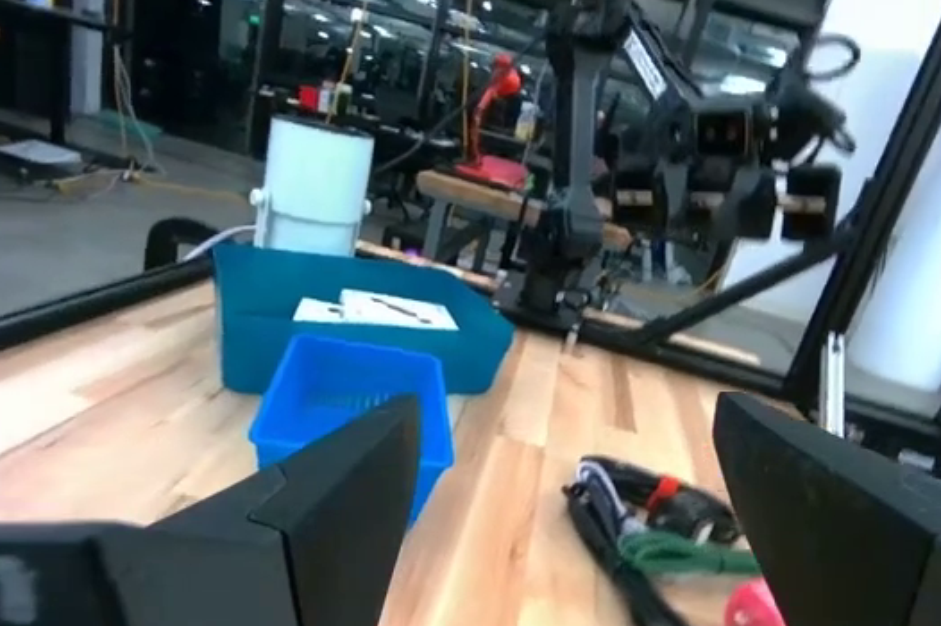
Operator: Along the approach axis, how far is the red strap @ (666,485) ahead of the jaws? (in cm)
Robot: 27.6
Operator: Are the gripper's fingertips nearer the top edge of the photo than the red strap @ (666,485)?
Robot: yes
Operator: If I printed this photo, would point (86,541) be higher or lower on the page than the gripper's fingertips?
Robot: lower
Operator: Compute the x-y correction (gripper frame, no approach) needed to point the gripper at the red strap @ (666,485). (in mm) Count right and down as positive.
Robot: (100, 215)
